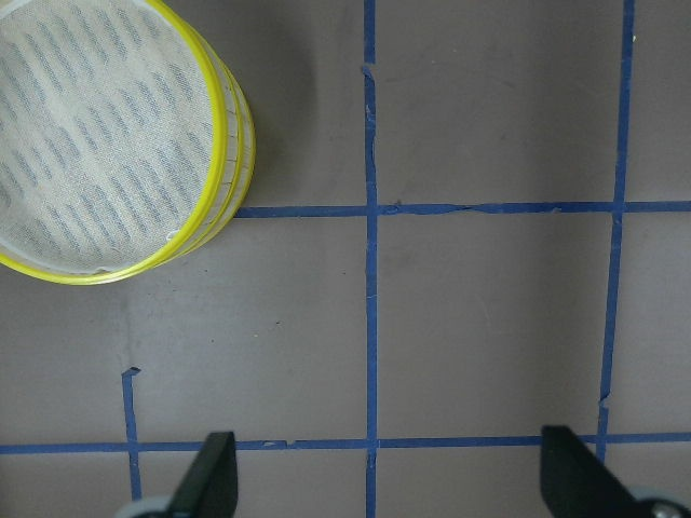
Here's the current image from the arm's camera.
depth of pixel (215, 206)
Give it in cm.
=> 37.0 centimeters
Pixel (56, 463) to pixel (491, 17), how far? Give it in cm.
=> 61.1 centimeters
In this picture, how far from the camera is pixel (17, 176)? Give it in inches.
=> 15.0 inches
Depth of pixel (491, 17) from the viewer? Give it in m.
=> 0.451 meters
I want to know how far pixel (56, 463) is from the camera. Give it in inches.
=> 20.3 inches
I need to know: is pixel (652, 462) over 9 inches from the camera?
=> yes
